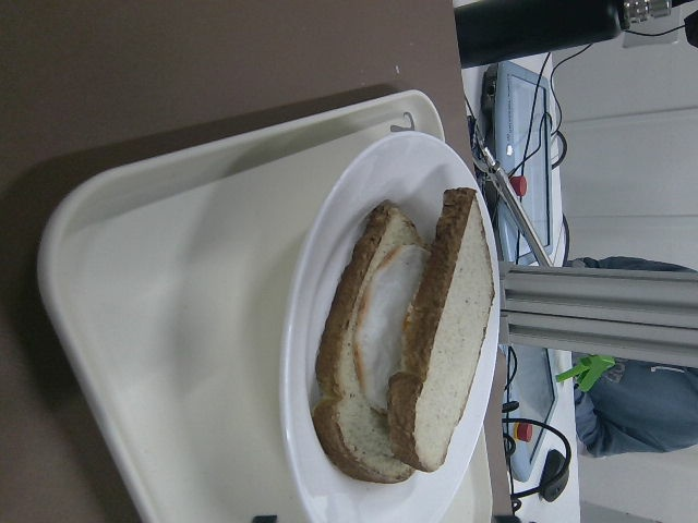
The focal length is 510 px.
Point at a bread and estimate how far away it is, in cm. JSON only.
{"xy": [449, 309], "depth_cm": 25.8}
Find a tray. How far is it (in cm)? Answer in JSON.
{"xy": [168, 255], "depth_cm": 18.7}
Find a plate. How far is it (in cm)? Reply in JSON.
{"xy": [408, 168], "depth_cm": 27.4}
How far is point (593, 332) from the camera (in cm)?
38.2
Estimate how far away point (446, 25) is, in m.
0.374
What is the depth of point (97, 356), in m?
0.167
